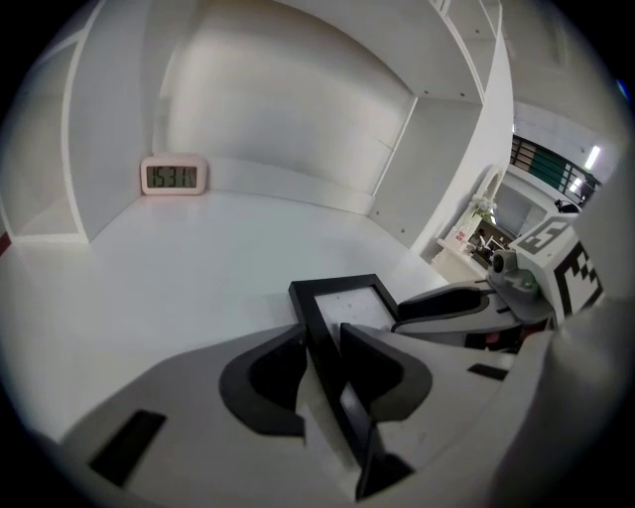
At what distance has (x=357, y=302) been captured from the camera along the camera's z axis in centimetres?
13.5

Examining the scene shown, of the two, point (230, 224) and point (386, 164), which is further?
point (386, 164)

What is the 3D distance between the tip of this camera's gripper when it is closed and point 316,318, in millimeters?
11

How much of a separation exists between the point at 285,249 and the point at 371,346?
0.549 feet

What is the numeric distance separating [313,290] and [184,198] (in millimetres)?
315

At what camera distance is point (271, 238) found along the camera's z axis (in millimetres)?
218

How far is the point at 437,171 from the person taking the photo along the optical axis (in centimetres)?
34.0

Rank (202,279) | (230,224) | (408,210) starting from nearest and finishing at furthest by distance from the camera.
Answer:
(202,279)
(230,224)
(408,210)

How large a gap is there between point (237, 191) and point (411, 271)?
45.4 cm

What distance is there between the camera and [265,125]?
307 millimetres

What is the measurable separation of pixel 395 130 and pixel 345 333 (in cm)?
65.5

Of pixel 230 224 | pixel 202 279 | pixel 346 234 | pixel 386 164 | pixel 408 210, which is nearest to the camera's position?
pixel 202 279

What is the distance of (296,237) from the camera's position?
0.806 feet

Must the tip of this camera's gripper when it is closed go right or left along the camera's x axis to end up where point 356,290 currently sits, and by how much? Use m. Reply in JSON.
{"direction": "right", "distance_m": 0.028}

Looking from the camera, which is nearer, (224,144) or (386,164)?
(224,144)

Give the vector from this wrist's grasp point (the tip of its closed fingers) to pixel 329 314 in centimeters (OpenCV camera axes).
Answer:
(0.0, -0.3, 0.9)

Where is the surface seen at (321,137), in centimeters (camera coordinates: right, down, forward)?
(0.6, -34.1, 37.6)

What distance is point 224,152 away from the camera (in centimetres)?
30.6

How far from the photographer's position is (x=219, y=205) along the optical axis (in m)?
0.250

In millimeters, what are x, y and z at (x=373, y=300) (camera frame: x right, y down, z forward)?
(54, 48, 143)

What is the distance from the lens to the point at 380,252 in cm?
32.1

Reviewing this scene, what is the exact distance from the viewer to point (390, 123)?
0.401 m

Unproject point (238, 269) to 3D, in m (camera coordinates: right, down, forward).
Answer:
(-0.087, 0.017, 0.148)

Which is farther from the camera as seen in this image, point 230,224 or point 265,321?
point 230,224

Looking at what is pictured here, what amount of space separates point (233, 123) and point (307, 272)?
414 mm

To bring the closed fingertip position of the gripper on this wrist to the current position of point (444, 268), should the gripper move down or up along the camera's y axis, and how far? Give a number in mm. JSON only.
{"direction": "down", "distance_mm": 55}
